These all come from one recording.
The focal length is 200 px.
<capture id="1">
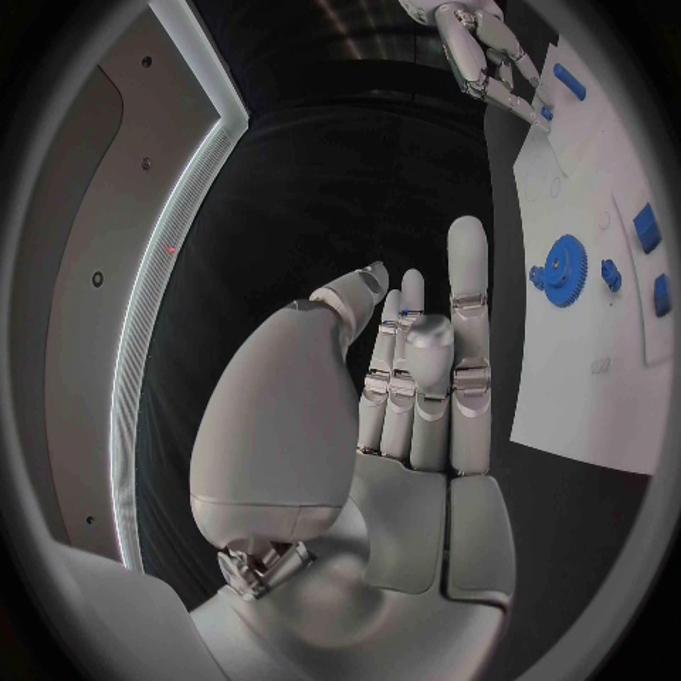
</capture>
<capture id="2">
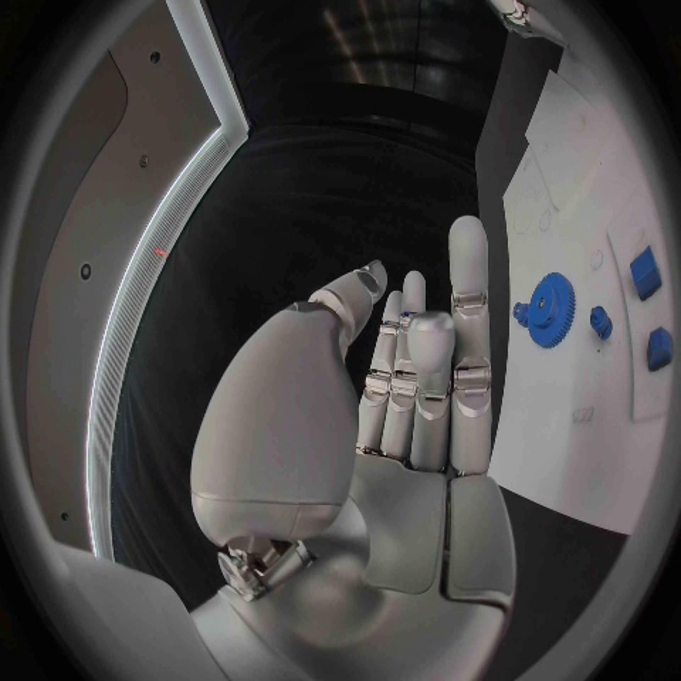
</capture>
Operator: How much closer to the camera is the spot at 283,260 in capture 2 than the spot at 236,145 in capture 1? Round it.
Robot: 36 cm.
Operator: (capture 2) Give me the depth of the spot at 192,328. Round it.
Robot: About 70 cm.
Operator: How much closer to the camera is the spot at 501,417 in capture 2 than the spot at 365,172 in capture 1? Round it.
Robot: 47 cm.
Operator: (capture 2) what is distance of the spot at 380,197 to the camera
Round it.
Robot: About 64 cm.
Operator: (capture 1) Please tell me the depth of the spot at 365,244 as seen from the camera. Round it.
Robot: About 61 cm.
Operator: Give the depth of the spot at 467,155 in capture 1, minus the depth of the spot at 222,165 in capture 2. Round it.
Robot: -47 cm.
